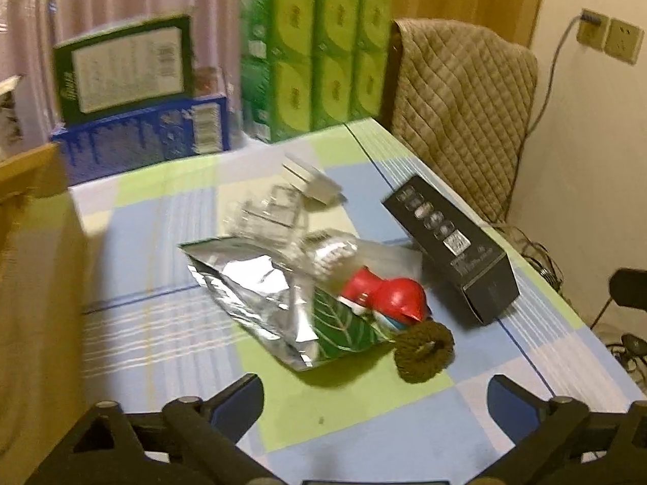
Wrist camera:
**Question:** How far should the dark olive hair scrunchie near (425, 354) move left/right, up/down and forward/back, in the camera's frame, to reach where the black carton near (453, 258) is? Round it.
**Answer:** right 2 centimeters, up 7 centimeters, back 0 centimeters

**Question:** With the dark olive hair scrunchie as the goal, is the required motion of the white container near (311, 181) to the left or to the right in the image?
**Answer:** right

**Question:** Estimate the width of the black carton near (453, 258): is it below 2 centimeters?
**Answer:** no

**Question:** On screen, must the white container near (311, 181) move down or up to reach the black carton near (453, 258)?
**Answer:** down

